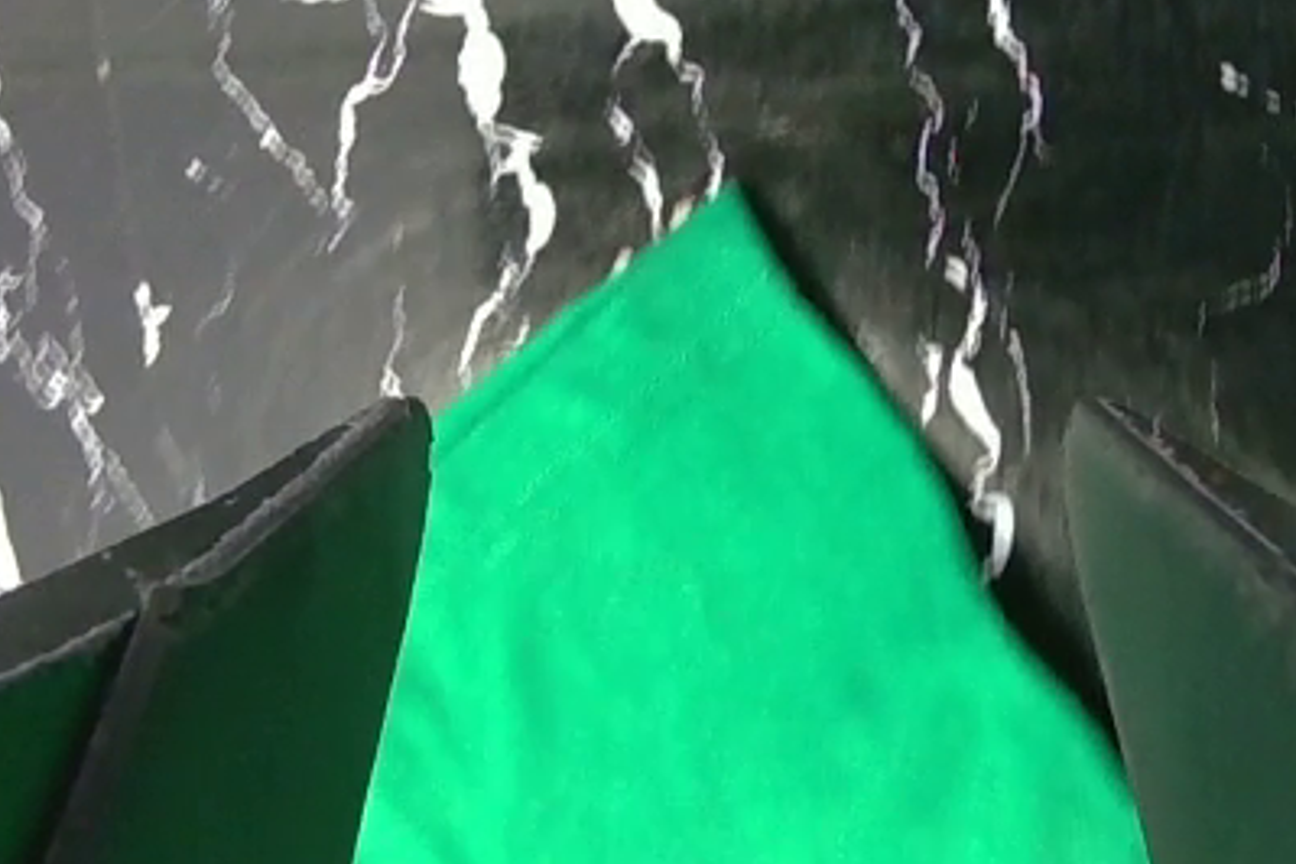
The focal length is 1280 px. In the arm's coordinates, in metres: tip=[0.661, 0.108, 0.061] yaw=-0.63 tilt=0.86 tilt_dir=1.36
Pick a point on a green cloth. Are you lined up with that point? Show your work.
Green cloth: at (725, 764)
Where the gripper would land if lowered vertically: (880, 360)
Gap right in the image ~ -0.028 m
Gap up in the image ~ -0.071 m
Image right, in the arm's axes = (cos(yaw), sin(yaw)) = (cos(-0.63), sin(-0.63)) = (0.808, -0.589)
Image up, in the arm's axes = (-sin(yaw), cos(yaw)) = (0.589, 0.808)
Move = gap right * image right + gap up * image up = -0.028 * (0.808, -0.589) + (-0.071) * (0.589, 0.808) = (-0.064, -0.041) m
Goal = tip + move = (0.661, 0.108) + (-0.064, -0.041) = (0.597, 0.067) m
Length of the move = sqrt((-0.064)**2 + (-0.041)**2) = 0.076 m
Lined up (within 0.02 m)? 0.076 >= 0.02, so no
